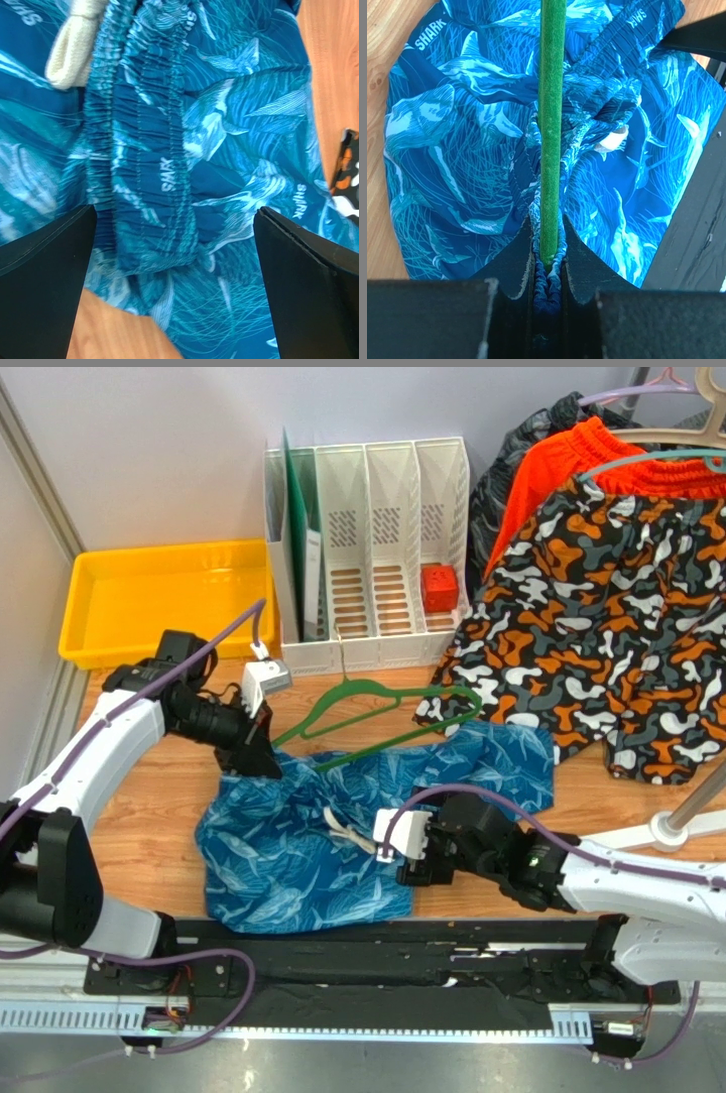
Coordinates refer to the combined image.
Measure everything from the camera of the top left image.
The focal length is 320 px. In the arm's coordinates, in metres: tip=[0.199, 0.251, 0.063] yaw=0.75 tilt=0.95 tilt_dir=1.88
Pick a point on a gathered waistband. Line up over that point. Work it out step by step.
Gathered waistband: pixel (147, 164)
Where the gripper would land: (172, 215)
Gap right in the picture ≈ -0.011 m
Gap up in the picture ≈ 0.024 m
Picture right, in the arm's axes = (cos(yaw), sin(yaw)) = (cos(0.75), sin(0.75)) = (0.732, 0.682)
Picture up, in the arm's axes = (-sin(yaw), cos(yaw)) = (-0.682, 0.732)
Move = gap right · picture right + gap up · picture up = -0.011 · (0.732, 0.682) + 0.024 · (-0.682, 0.732) = (-0.024, 0.010) m
New position = tip + move = (0.199, 0.251) + (-0.024, 0.010) = (0.175, 0.261) m
Distance to move = √((-0.024)² + 0.010²) = 0.026 m
Already lined up (within 0.02 m)? 0.026 ≥ 0.02, so no
